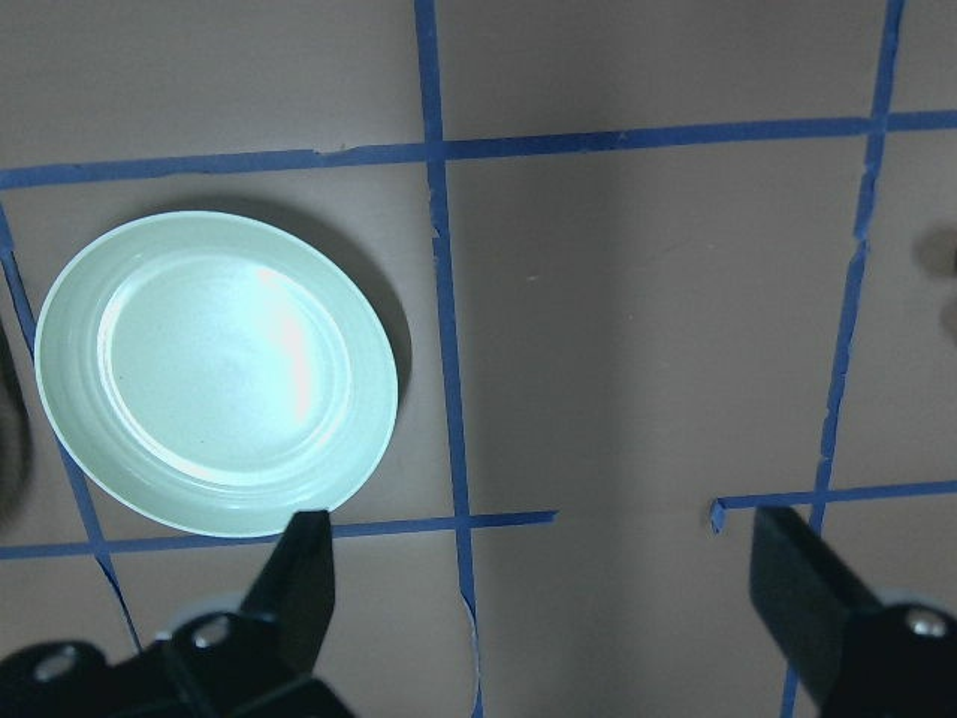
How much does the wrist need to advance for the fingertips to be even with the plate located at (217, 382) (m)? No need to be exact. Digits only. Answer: 0.24
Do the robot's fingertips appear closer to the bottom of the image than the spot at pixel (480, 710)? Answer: no
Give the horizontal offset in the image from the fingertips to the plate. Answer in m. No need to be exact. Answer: 0.18 to the left
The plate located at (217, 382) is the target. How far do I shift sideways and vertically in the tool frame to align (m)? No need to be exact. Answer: 0.18 to the left; 0.03 down
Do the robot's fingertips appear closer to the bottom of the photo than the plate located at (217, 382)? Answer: yes
